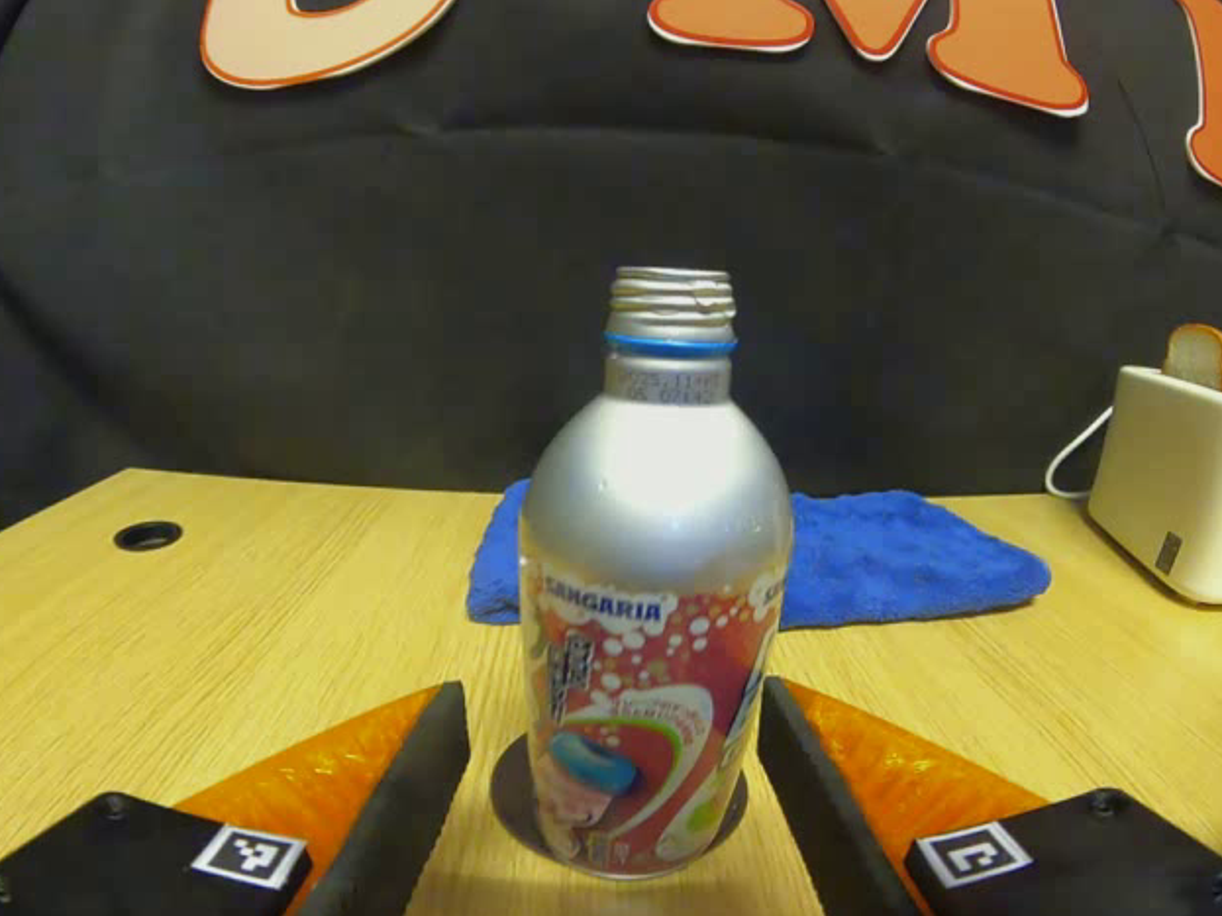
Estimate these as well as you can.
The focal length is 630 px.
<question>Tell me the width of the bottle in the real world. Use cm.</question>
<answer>5.1 cm</answer>
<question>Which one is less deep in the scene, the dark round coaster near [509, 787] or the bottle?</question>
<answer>the bottle</answer>
